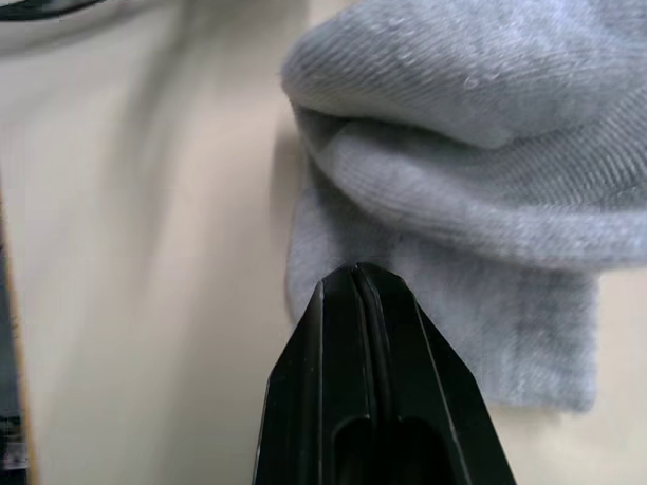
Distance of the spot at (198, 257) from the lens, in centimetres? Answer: Looks like 11.9 centimetres.
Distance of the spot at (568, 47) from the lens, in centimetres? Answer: Looks like 7.1 centimetres.
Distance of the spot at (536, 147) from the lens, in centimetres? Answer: Looks like 8.5 centimetres.
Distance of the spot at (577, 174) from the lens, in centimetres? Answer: Looks like 7.9 centimetres.
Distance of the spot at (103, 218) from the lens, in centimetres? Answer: Looks like 14.0 centimetres.
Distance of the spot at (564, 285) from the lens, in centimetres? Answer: Looks like 8.8 centimetres.
